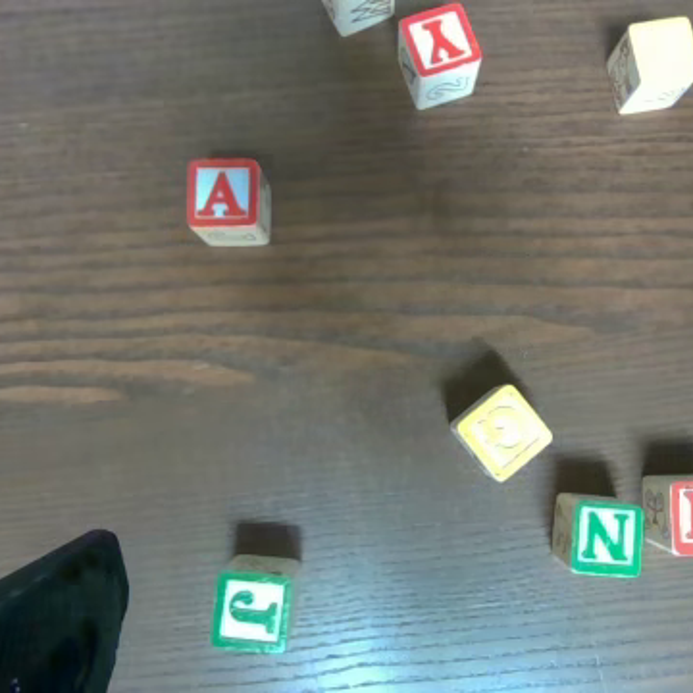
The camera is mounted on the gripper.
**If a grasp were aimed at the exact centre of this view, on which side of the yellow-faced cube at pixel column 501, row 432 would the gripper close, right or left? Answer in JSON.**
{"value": "left"}

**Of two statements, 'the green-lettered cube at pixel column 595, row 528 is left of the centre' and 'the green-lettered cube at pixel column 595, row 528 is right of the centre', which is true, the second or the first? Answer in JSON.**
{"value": "the second"}

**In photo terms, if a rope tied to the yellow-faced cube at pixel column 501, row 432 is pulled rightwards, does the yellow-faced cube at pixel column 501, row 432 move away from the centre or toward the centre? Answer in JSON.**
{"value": "away from the centre"}

